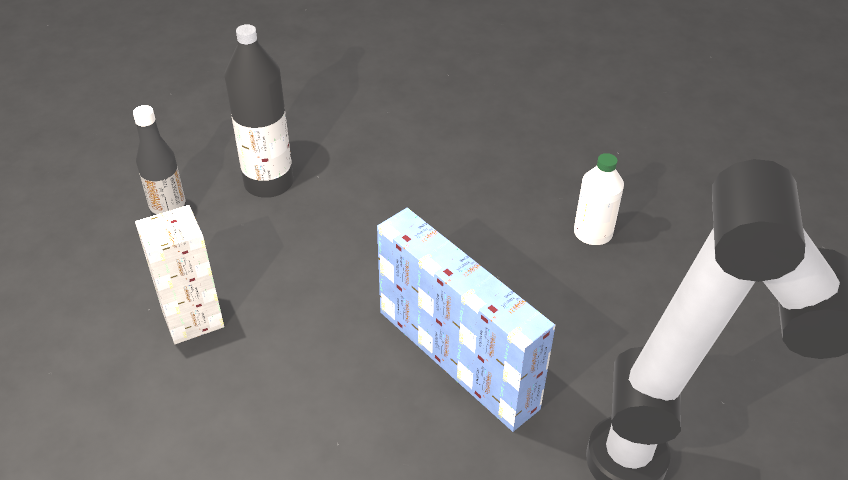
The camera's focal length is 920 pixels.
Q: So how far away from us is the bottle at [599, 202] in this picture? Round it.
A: Approximately 1.5 meters.
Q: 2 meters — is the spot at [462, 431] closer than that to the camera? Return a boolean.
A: True
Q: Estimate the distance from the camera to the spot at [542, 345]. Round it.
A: Approximately 1.2 meters.
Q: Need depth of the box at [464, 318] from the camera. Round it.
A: Approximately 1.2 meters.
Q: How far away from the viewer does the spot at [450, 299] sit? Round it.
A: Approximately 1.2 meters.
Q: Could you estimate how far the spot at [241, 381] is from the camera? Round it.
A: Approximately 1.3 meters.
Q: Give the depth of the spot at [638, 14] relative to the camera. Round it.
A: Approximately 2.0 meters.
